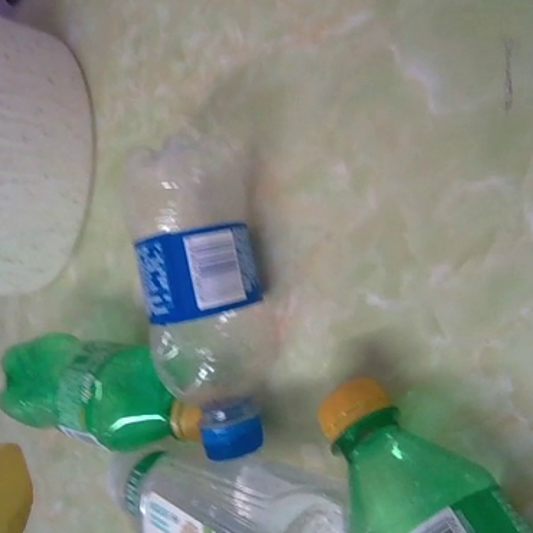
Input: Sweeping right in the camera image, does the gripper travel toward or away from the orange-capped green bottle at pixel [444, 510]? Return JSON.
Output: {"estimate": "toward"}
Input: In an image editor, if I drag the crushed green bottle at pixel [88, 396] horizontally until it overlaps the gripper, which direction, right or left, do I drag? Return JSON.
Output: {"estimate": "right"}
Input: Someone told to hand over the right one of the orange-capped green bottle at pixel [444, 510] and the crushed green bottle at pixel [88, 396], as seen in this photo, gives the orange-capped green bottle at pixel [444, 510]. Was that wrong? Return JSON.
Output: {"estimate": "no"}
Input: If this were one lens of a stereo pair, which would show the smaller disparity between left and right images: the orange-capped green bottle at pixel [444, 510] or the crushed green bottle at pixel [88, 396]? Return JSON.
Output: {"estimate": "the crushed green bottle"}
